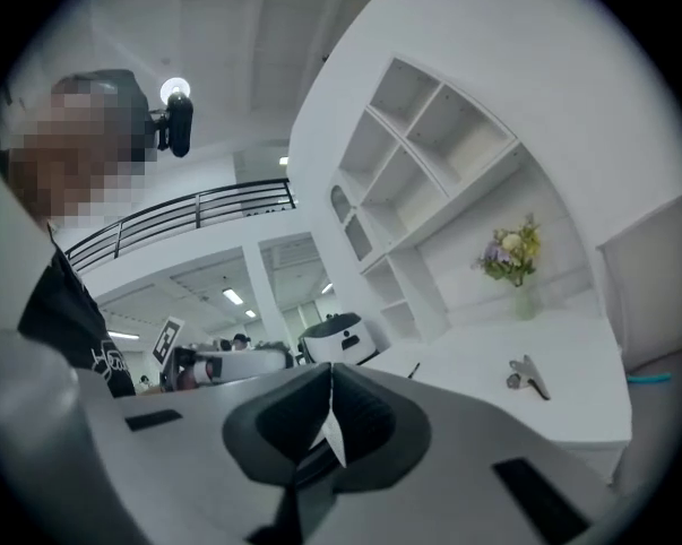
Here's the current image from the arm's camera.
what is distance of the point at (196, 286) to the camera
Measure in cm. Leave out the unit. 267.5
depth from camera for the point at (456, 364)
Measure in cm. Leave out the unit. 46.3
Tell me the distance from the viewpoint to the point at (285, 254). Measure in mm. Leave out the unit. 3114
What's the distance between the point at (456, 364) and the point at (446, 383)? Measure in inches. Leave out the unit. 4.1
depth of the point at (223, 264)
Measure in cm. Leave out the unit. 254.0
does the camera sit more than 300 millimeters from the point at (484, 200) yes
